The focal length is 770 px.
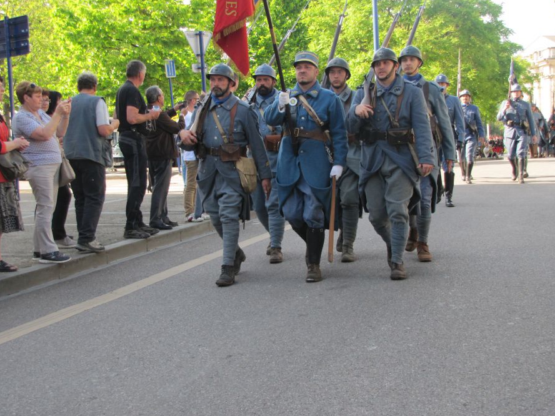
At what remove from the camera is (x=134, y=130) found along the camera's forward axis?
872cm

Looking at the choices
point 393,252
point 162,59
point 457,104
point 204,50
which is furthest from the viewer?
point 162,59

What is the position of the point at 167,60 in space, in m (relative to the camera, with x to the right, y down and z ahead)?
(-2.64, -3.55, 18.45)

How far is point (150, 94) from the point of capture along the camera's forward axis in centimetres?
959

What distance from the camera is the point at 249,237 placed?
9.44 m

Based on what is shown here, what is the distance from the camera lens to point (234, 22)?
740 cm

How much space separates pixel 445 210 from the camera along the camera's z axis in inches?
450

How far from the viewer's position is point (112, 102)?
114 feet

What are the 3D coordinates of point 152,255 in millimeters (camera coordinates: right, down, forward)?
(-1373, 526, 8443)

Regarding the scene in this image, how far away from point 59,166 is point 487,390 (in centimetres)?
523

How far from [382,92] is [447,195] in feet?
18.5

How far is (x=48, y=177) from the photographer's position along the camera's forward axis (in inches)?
285

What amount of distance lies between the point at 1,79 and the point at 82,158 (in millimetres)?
1456

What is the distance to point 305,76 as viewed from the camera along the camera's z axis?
6469 millimetres

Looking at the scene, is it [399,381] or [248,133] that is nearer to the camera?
[399,381]

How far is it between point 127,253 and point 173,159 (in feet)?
5.89

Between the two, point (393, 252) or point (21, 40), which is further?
point (21, 40)

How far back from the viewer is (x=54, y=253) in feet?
23.8

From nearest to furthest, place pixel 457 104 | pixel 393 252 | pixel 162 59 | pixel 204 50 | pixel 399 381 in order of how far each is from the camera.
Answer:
pixel 399 381 → pixel 393 252 → pixel 457 104 → pixel 204 50 → pixel 162 59

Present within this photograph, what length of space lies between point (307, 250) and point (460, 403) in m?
3.15

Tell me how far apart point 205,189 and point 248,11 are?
1.81m

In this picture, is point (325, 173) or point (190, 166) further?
point (190, 166)

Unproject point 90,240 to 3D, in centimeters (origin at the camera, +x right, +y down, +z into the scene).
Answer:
(-194, 34, 793)
